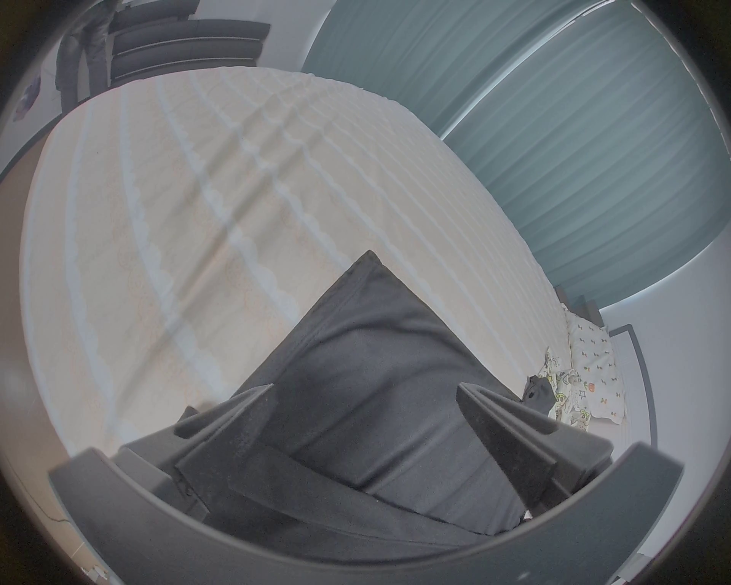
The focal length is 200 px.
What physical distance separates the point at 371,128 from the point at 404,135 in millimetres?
195

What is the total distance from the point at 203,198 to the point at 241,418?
19.6cm

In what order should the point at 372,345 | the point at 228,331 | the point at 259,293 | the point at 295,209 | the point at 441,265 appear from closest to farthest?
the point at 228,331 < the point at 259,293 < the point at 372,345 < the point at 295,209 < the point at 441,265

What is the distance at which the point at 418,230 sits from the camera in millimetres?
306

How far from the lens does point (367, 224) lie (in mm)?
246

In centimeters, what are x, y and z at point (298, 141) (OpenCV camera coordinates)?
(-10.1, -22.8, 24.6)

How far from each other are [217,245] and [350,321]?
0.131 m

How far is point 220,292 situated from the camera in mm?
130

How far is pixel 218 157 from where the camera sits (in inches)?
6.65

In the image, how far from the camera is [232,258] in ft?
0.472

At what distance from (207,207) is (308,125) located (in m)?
0.265

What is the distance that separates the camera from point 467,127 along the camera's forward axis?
961 millimetres

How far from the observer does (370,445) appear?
0.137 m

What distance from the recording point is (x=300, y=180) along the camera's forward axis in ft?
0.715

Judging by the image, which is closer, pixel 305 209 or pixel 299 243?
pixel 299 243

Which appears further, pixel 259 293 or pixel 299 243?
pixel 299 243

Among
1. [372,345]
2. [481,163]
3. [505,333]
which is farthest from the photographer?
[481,163]

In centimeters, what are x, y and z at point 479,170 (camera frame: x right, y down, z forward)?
(77.5, -83.3, 109.4)

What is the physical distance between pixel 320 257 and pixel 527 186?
4.945 ft

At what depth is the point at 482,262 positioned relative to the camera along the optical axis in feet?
1.314

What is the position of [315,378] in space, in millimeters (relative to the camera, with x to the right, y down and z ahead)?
(-37, 63, 138)

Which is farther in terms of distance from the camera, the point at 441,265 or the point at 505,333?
the point at 505,333

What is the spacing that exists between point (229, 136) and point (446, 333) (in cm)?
37.9
